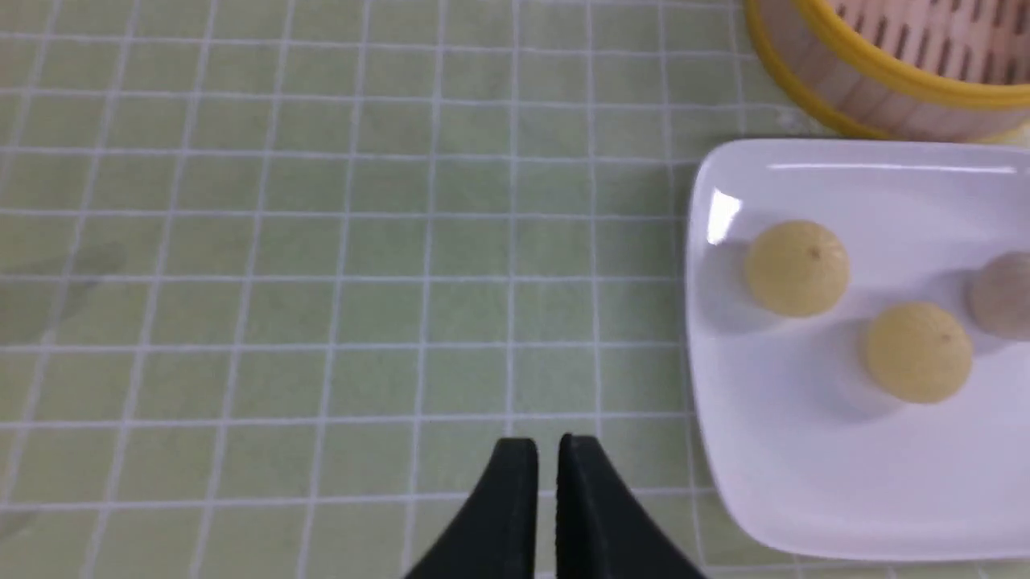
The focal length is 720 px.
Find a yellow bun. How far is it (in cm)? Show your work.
Location: (796, 268)
Opposite edges: (796, 219), (796, 317)
Apparent size = 317 - 219 = 98 px
Actual size ~ 5.5 cm
Distance from the camera = focal length * actual size / apparent size = 720 * 5.5 / 98 = 40.4 cm
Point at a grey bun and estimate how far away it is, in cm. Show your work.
Location: (1001, 294)
Opposite edges: (997, 256), (997, 336)
Apparent size = 336 - 256 = 80 px
Actual size ~ 4.5 cm
Distance from the camera = focal length * actual size / apparent size = 720 * 4.5 / 80 = 40.5 cm
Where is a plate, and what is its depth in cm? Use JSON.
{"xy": [804, 498], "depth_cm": 37.7}
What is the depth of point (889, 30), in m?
0.45
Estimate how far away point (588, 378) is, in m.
0.40
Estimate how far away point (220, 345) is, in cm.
38.8
